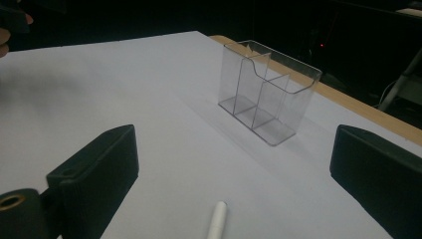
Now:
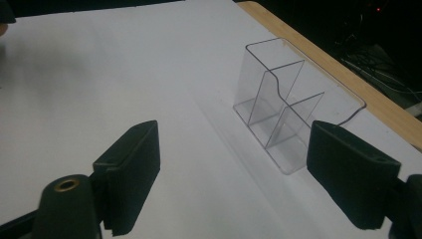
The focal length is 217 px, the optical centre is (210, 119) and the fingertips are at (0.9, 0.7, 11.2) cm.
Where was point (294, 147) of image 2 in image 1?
[274, 126]
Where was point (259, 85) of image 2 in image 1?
[238, 72]
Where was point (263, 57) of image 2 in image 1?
[239, 50]
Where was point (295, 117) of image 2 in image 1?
[273, 88]
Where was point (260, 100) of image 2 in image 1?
[240, 97]
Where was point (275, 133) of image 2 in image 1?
[257, 118]
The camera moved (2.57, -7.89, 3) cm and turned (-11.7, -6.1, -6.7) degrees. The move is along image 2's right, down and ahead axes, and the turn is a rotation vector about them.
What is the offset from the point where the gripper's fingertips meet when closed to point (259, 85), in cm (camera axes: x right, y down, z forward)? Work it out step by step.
Same point in image 1: (238, 72)
Lens distortion: small
Without the rotation = (238, 72) rotated by (11.7, 6.1, 6.7) degrees = (273, 27)
Parallax in y = 27 - 85 = -58 px
Pixels from centre = 27 - 119 = -92 px
Depth = (focal length * move down - pixels from centre * move ahead) / parallax = (217 * (-7.89) - (-92) * 3) / (-58) = (-1712.13 - (-276)) / (-58) = -1436.13 / (-58) = 24.8 cm
Right of the camera = (x - centre x) * depth / focal length = (259 - 210) * 24.8 / 217 = 5.6 cm
Down from the camera = (y - centre y) * depth / focal length = (85 - 119) * 24.8 / 217 = -3.9 cm
Offset = (right, down, depth) - fingertips = (5.6, -3.9, 24.8) - (0.9, 0.7, 11.2) = (4.7, -4.6, 13.6) cm
Would closing now pinch that exact spot? no
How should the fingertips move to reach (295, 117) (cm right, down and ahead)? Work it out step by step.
Same point in image 1: (273, 88)
Lens distortion: small
Without the rotation = (273, 88) rotated by (11.7, 6.1, 6.7) degrees = (309, 48)
Parallax in y = 48 - 117 = -69 px
Pixels from centre = 48 - 119 = -71 px
Depth = (focal length * move down - pixels from centre * move ahead) / parallax = (217 * (-7.89) - (-71) * 3) / (-69) = (-1712.13 - (-213)) / (-69) = -1499.13 / (-69) = 21.7 cm
Right of the camera = (x - centre x) * depth / focal length = (295 - 210) * 21.7 / 217 = 8.5 cm
Down from the camera = (y - centre y) * depth / focal length = (117 - 119) * 21.7 / 217 = -0.2 cm
Offset = (right, down, depth) - fingertips = (8.5, -0.2, 21.7) - (0.9, 0.7, 11.2) = (7.6, -0.9, 10.5) cm
Would closing now pinch that exact spot? no
